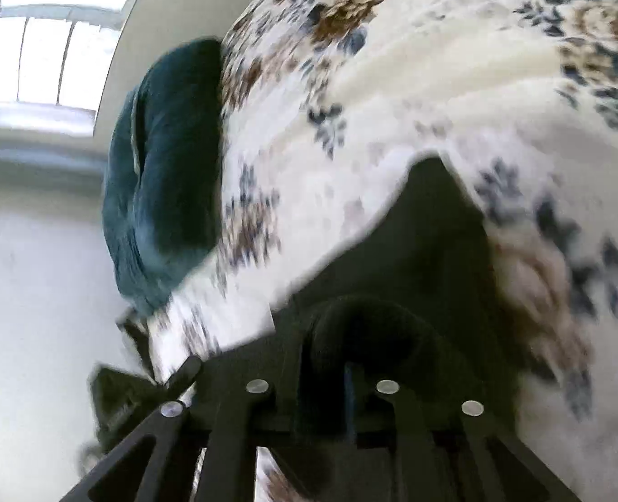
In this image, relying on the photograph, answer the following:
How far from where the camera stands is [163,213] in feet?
1.675

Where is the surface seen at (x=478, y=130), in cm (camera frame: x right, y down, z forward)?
(16.5, -12.0, 22.0)

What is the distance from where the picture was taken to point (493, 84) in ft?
0.654

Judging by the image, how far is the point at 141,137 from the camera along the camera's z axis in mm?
611

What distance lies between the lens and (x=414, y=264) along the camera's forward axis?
0.736 ft

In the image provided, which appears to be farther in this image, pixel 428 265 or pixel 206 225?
pixel 206 225

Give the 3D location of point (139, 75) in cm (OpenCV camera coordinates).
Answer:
(-91.4, -95.1, 107.6)

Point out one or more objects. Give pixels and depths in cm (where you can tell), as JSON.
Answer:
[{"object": "blanket", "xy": [480, 66], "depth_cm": 20.8}, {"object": "window", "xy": [26, 57]}, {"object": "dark teal folded cloth", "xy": [162, 171], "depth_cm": 53.0}]

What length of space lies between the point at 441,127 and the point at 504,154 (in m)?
0.074

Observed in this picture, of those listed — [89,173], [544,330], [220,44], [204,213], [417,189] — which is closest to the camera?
[544,330]

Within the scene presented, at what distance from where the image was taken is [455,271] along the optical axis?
0.671 feet

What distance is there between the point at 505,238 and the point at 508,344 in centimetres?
9.0

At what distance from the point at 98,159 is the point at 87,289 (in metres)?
0.925

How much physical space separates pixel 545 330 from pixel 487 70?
0.258 m

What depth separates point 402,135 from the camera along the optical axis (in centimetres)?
27.8

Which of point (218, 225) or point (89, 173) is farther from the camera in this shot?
point (89, 173)

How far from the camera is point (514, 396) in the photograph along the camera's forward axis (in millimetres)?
162

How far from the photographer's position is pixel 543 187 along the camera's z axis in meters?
0.172
